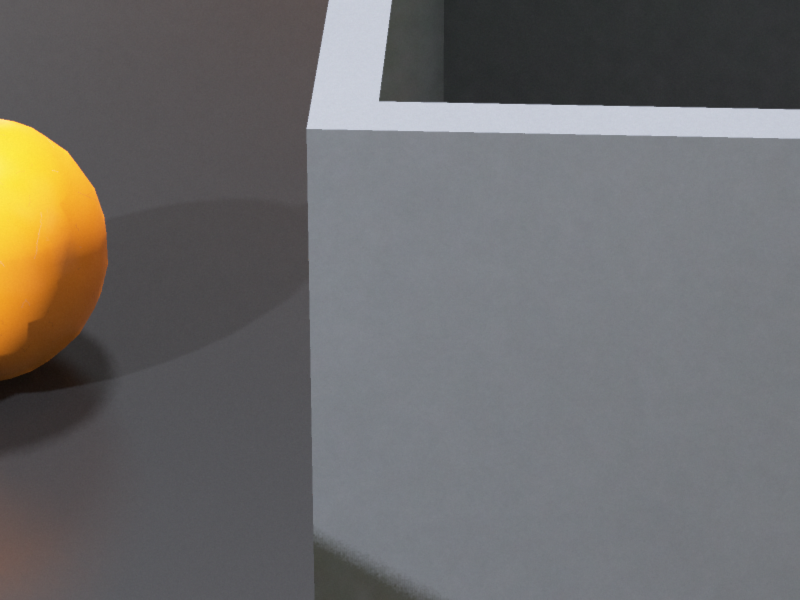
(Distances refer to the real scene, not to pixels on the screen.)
Straight-line distance, pixel (347, 256) to pixel (632, 42)? Roughly is fine.
267mm
Along the viewing direction, how far away is pixel (648, 537)? Roughly is fine.
420mm
Estimate how far from the lens pixel (516, 469) is. Roughly is fine.
416mm
How far into the scene is pixel (347, 256), counting from the camera? Roughly is fine.
402mm
What's the range from the camera to pixel (639, 261)? Roughly is fine.
400mm
From this vantage point, how far off is pixel (695, 69)? Roughly is fine.
661mm
